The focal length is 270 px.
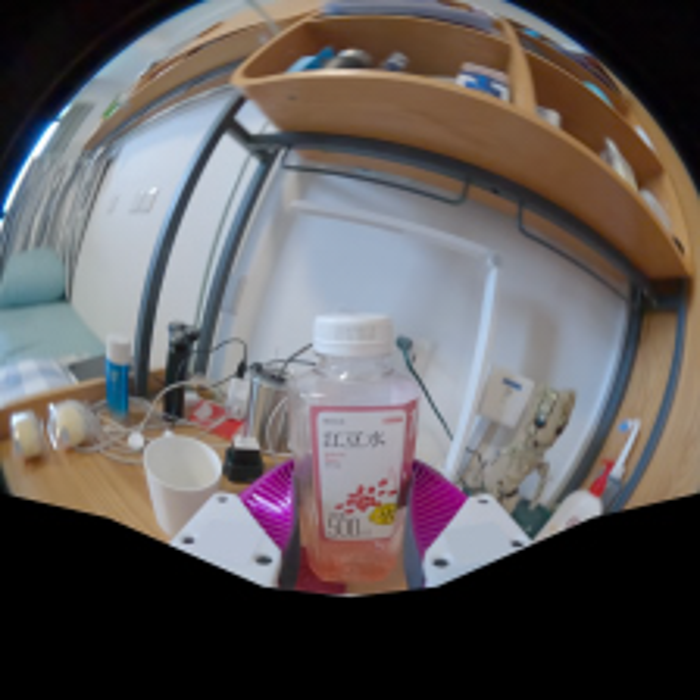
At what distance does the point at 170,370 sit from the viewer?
331mm

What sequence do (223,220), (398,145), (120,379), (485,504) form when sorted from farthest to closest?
(223,220), (398,145), (120,379), (485,504)

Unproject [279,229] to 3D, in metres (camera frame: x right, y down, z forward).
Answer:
(-0.138, -0.230, 0.481)

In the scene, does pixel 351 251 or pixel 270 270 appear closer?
pixel 351 251

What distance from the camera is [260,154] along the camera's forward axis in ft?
1.328

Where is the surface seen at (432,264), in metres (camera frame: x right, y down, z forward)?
(0.138, -0.143, 0.432)

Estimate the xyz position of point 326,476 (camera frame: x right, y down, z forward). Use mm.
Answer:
(-10, 52, 103)

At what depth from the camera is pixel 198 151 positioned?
275mm

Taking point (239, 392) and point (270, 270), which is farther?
point (270, 270)

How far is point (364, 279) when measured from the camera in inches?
18.01

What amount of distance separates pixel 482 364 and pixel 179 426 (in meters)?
0.462

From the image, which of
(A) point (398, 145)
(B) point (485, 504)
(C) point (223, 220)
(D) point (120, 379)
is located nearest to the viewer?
(B) point (485, 504)

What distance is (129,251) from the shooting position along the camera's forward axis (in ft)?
1.993

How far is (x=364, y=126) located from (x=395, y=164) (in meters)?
0.086

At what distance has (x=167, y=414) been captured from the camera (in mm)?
345

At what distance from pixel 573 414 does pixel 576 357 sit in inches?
4.50

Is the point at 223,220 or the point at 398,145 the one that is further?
the point at 223,220

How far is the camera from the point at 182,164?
545 millimetres

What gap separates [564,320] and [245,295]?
0.618m

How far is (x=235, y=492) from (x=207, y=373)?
0.316 m

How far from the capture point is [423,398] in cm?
45.2

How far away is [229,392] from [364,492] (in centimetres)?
41.7

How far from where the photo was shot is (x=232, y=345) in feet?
1.709
